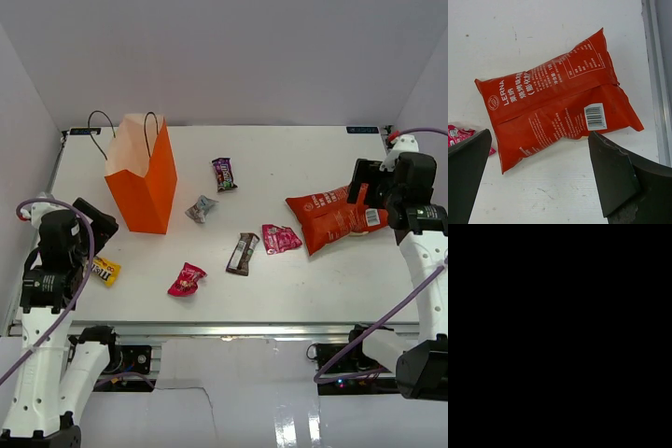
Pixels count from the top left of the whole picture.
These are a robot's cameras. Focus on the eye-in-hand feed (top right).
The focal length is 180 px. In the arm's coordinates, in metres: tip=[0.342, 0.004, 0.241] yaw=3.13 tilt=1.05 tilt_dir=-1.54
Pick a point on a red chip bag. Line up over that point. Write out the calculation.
Red chip bag: at (556, 107)
Going straight down, the gripper lands at: (551, 139)
Offset right in the image ≈ 0.010 m
Offset up in the image ≈ 0.050 m
Image right, in the arm's axes = (cos(yaw), sin(yaw)) = (cos(3.13), sin(3.13)) = (-1.000, 0.012)
Image up, in the arm's axes = (-sin(yaw), cos(yaw)) = (-0.012, -1.000)
Move = offset right · image right + offset up · image up = 0.010 · (-1.000, 0.012) + 0.050 · (-0.012, -1.000) = (-0.011, -0.050) m
New position = tip + move = (0.342, 0.004) + (-0.011, -0.050) = (0.331, -0.046) m
Distance to move = √((-0.011)² + (-0.050)²) = 0.051 m
Lined up to begin with (within 0.02 m)? 0.051 ≥ 0.02, so no
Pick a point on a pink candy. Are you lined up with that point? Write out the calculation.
Pink candy: at (456, 135)
Going straight down, the gripper lands at: (551, 139)
Offset right in the image ≈ -0.198 m
Offset up in the image ≈ 0.009 m
Image right, in the arm's axes = (cos(yaw), sin(yaw)) = (cos(3.13), sin(3.13)) = (-1.000, 0.012)
Image up, in the arm's axes = (-sin(yaw), cos(yaw)) = (-0.012, -1.000)
Move = offset right · image right + offset up · image up = -0.198 · (-1.000, 0.012) + 0.009 · (-0.012, -1.000) = (0.198, -0.011) m
New position = tip + move = (0.342, 0.004) + (0.198, -0.011) = (0.540, -0.007) m
Distance to move = √(0.198² + (-0.011)²) = 0.198 m
Lined up (within 0.02 m)? 0.198 ≥ 0.02, so no
